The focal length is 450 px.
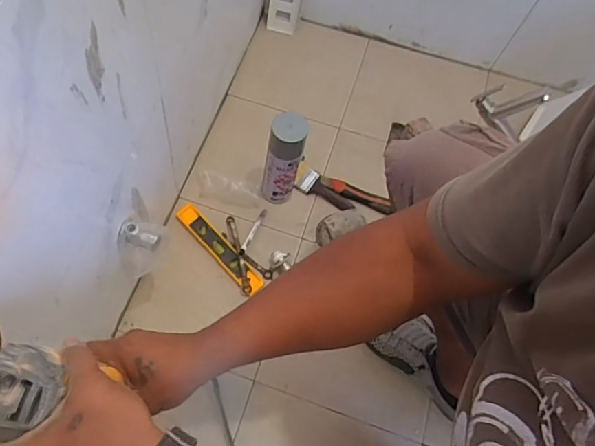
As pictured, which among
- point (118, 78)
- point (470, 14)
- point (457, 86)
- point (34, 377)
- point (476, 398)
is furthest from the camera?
point (457, 86)

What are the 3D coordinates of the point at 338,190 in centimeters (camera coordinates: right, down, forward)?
(7.9, -6.6, 97.9)

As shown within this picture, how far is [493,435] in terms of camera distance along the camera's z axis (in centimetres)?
34.3

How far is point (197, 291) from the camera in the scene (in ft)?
2.730

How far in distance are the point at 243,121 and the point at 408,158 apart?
0.580 meters

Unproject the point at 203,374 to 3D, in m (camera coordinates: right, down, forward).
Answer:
(-0.091, 0.147, 0.419)

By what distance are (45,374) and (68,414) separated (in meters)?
0.043

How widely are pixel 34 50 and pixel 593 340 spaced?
1.473 ft

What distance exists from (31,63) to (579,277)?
429mm

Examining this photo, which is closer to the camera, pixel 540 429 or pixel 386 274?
pixel 540 429

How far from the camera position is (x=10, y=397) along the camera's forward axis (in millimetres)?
303

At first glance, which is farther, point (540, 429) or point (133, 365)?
point (133, 365)

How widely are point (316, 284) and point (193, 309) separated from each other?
47.2cm

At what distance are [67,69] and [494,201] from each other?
39.0 cm

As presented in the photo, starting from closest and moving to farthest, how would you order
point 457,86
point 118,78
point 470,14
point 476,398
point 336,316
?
1. point 476,398
2. point 336,316
3. point 118,78
4. point 470,14
5. point 457,86

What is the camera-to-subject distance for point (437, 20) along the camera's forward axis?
1.160m

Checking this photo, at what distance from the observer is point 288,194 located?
0.935 m

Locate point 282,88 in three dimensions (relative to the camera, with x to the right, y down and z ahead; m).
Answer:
(-0.043, -0.317, 1.120)

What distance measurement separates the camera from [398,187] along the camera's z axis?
0.578 m

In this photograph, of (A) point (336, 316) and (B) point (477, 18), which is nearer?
(A) point (336, 316)

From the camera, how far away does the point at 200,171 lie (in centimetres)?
93.1

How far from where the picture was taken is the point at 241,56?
1.151 metres

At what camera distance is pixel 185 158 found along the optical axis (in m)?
0.921
